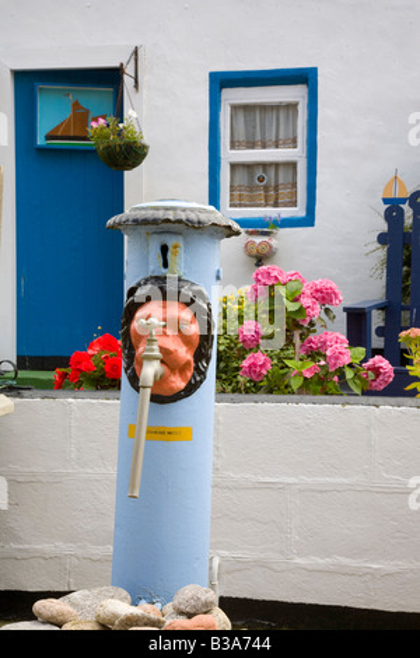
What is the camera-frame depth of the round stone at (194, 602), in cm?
147.7
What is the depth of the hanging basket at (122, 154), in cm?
471.9
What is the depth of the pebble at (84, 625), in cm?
141.3
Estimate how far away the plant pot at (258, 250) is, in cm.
502.0
